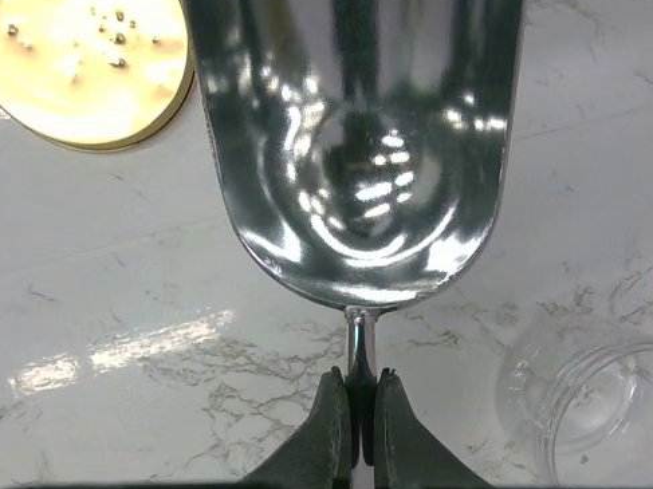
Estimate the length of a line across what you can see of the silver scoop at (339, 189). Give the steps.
Real size: about 5.9 cm
Opposite edges: (221, 189), (499, 189)
Apparent size = 499 - 221 = 278 px
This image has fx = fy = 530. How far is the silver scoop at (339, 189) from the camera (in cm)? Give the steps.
Depth = focal length * real size / apparent size = 530 * 5.9 / 278 = 11.2 cm
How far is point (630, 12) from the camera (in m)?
0.239
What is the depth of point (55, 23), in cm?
19.6
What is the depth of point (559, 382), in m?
0.273
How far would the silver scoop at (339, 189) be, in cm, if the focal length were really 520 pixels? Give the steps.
Depth = focal length * real size / apparent size = 520 * 5.9 / 278 = 11.0 cm
